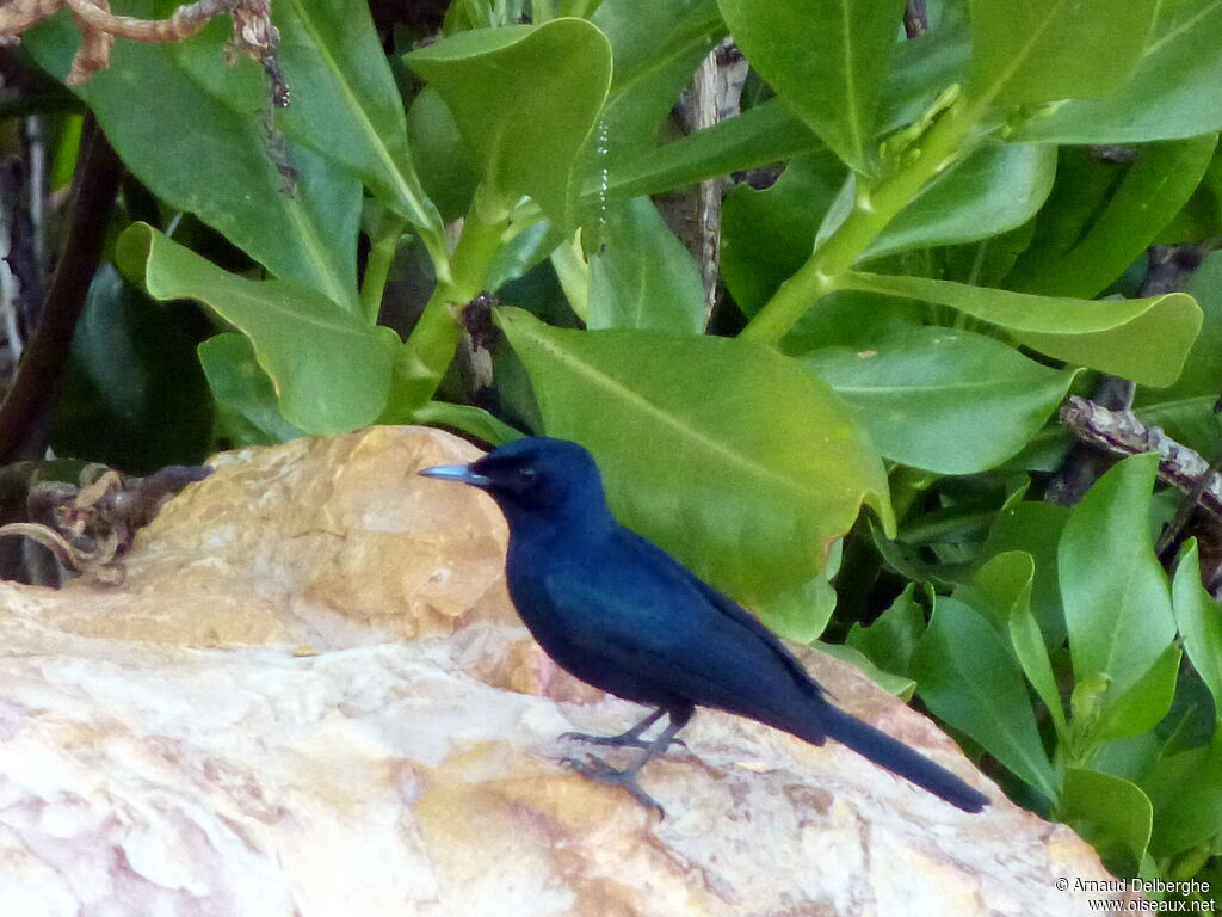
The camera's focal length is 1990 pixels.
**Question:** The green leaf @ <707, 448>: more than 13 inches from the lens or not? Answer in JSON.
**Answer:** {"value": true}

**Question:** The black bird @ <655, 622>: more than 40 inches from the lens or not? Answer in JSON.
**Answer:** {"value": false}

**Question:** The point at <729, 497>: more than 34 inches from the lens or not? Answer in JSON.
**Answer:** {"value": false}

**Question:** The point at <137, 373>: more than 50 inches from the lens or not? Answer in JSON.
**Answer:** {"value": false}

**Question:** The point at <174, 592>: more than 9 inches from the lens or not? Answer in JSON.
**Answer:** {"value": true}

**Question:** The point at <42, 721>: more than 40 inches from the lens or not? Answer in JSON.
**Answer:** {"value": false}

